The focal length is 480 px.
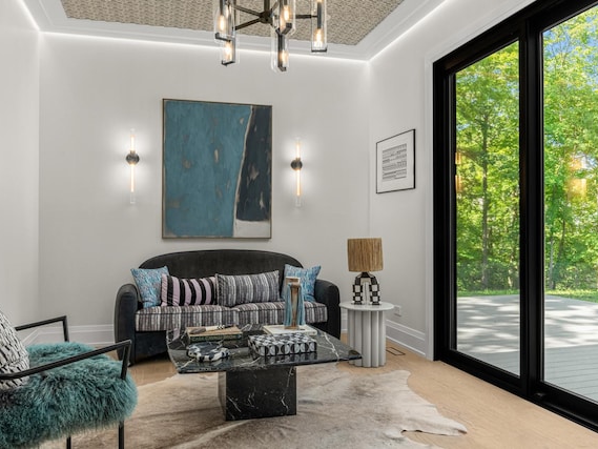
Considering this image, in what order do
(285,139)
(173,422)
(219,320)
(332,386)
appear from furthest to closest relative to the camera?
(285,139) > (219,320) > (332,386) > (173,422)

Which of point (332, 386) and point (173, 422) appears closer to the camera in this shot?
point (173, 422)

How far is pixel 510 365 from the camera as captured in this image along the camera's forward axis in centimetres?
338

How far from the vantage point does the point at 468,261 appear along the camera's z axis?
3.84 meters

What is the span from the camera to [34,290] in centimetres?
425

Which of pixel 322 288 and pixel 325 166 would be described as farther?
pixel 325 166

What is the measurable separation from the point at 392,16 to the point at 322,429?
3.51m

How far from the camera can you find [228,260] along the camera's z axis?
472 cm

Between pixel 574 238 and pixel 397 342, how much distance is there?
6.98 ft

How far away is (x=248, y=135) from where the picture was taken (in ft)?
16.2

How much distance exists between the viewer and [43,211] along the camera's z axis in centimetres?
443

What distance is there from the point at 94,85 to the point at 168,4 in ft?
3.70

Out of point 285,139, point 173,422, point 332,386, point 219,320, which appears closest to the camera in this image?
point 173,422

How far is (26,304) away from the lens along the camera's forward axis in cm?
399

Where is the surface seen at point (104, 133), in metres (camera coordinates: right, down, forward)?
(-1.86, -0.88, 4.59)

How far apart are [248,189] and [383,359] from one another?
212 centimetres

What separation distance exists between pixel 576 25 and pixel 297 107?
2770 mm

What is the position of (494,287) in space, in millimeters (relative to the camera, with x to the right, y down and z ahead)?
(1422, 459, 3543)

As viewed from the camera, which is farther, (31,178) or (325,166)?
(325,166)

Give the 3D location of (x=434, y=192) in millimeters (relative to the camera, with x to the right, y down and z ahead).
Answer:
(1143, -266, 4096)

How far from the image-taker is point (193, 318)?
396 cm

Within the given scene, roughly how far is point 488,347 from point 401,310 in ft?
3.44

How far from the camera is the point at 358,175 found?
5.29m
